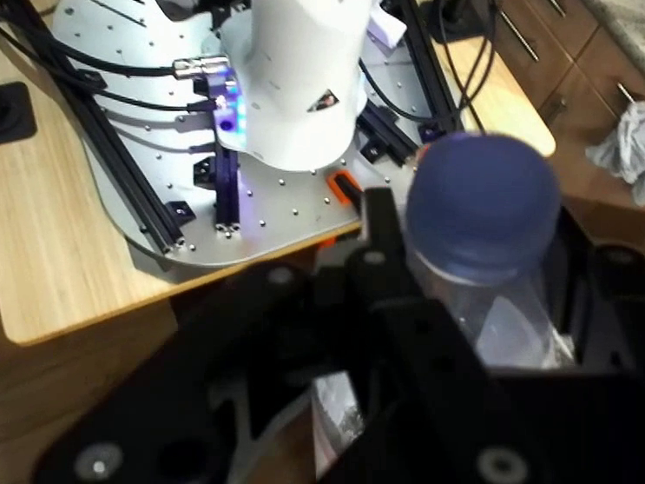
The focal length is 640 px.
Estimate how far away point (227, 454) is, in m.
0.090
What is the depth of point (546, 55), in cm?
124.4
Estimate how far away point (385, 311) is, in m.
0.102
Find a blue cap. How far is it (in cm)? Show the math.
Location: (485, 191)
Opposite edges: (412, 185), (555, 229)
Span in the image = sqrt((555 - 412)^2 + (229 - 185)^2) = 150 px
Physical span: about 3.3 cm
Depth = focal length * physical span / span in the image = 640 * 3.3 / 150 = 14.1 cm
